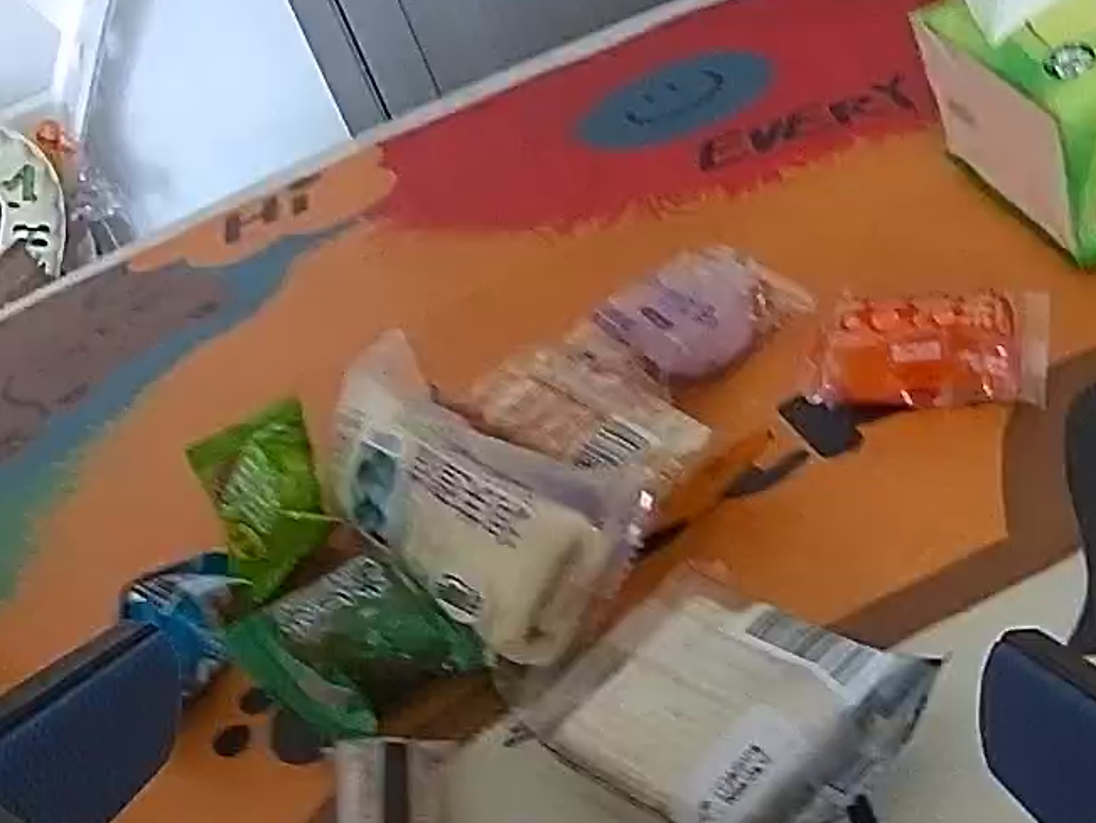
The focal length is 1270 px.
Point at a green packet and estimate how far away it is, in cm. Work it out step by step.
Location: (260, 467)
Edge pixels: (222, 522), (319, 482)
Apparent size = √((319 − 222)² + (522 − 482)²) = 105 px
True size ≈ 3.2 cm
Distance from the camera = focal length × true size ÷ apparent size = 1270 × 3.2 ÷ 105 = 38.7 cm
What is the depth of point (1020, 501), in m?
0.293
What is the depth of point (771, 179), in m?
0.471
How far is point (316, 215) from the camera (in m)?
0.610
